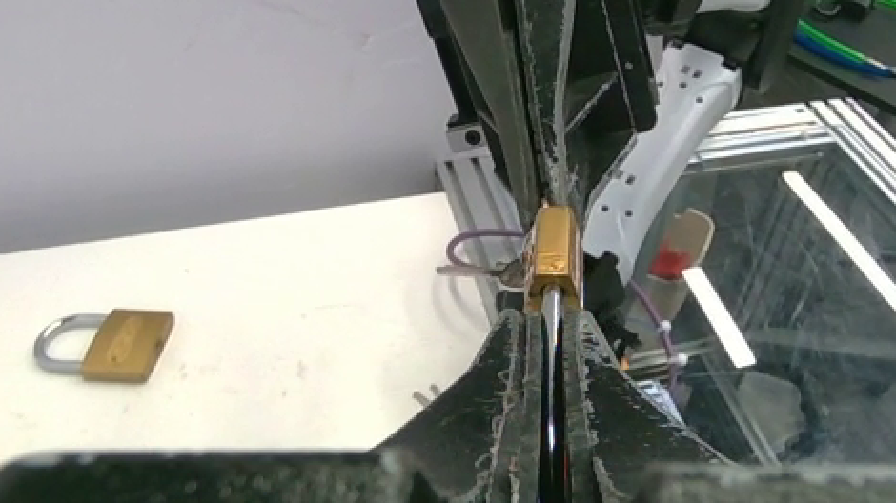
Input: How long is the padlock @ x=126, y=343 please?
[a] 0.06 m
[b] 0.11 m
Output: b
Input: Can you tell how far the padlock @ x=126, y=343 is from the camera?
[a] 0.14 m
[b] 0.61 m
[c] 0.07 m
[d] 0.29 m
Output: b
